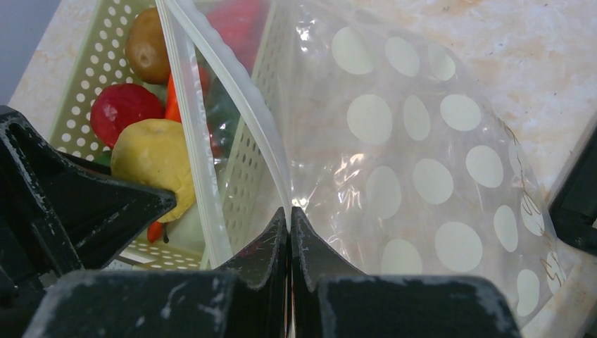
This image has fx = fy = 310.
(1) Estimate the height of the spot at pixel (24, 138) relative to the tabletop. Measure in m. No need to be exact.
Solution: 0.20 meters
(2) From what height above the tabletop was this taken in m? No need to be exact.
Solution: 0.30 meters
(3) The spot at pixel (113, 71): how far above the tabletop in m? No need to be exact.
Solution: 0.05 meters
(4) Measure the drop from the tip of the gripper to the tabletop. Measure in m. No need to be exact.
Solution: 0.15 meters
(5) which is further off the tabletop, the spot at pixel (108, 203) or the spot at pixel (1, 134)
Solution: the spot at pixel (1, 134)
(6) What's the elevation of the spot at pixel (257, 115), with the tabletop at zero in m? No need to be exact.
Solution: 0.18 meters
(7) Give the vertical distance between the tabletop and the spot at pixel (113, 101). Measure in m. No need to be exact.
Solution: 0.07 meters
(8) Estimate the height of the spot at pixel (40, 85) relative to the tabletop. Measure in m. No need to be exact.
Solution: 0.00 meters
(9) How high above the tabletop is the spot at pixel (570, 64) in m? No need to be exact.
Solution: 0.00 meters
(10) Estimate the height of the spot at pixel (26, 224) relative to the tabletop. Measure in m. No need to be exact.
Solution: 0.19 meters
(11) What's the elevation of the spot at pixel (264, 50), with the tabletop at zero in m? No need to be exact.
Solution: 0.06 meters
